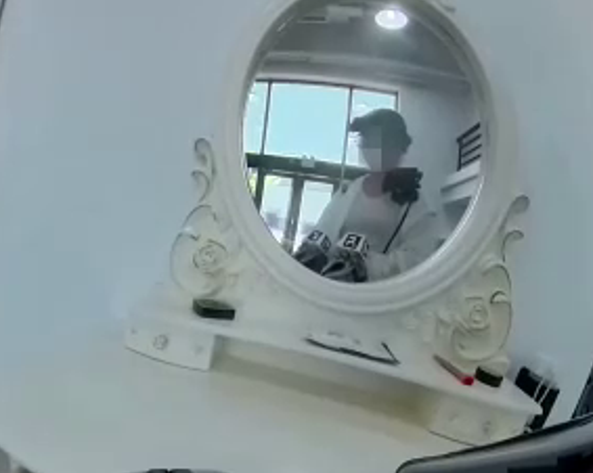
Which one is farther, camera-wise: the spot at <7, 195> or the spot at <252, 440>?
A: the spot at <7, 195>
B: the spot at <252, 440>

A

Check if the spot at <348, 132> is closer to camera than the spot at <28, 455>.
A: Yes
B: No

B

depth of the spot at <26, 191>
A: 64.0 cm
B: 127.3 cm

A

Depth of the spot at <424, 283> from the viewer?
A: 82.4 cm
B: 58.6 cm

B

